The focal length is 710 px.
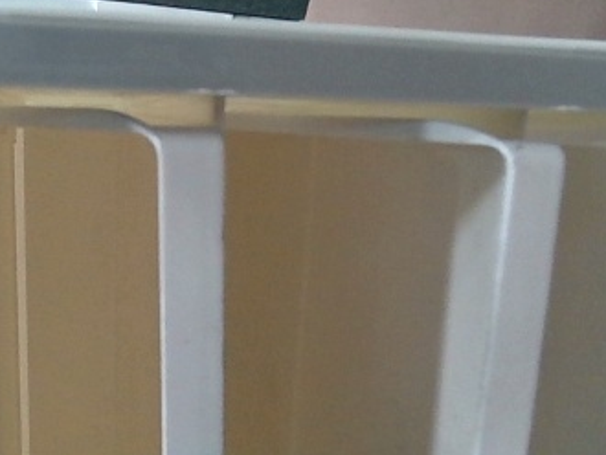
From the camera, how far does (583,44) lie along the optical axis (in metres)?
0.139

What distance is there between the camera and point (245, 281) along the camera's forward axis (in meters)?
0.255

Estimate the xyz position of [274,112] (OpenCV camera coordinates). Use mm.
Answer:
(-6, -23, 143)

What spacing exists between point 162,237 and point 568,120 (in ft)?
0.285

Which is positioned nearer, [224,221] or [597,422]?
[224,221]

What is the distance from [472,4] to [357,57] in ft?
0.819

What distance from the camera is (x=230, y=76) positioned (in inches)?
4.68

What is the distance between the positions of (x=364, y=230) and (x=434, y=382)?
0.056 meters

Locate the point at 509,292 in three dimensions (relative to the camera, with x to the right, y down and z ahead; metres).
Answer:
(0.041, 0.013, 0.147)

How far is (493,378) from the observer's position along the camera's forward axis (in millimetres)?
150

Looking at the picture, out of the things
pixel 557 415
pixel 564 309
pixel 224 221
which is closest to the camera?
pixel 224 221

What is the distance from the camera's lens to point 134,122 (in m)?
0.128

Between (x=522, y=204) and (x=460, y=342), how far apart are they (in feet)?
0.117

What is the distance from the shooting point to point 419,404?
18.2 cm

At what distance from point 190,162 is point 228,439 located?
6.51 inches

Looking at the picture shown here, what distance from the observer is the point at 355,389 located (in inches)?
9.18

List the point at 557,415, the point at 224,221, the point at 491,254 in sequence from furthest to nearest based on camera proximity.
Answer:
the point at 557,415 → the point at 491,254 → the point at 224,221

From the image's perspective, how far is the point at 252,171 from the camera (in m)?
0.244

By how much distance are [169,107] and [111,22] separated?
0.064 feet

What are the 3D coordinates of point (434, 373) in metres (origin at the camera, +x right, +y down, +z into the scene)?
(0.031, 0.035, 0.174)

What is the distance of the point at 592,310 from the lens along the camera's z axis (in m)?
0.200

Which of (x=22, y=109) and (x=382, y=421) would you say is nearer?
(x=22, y=109)
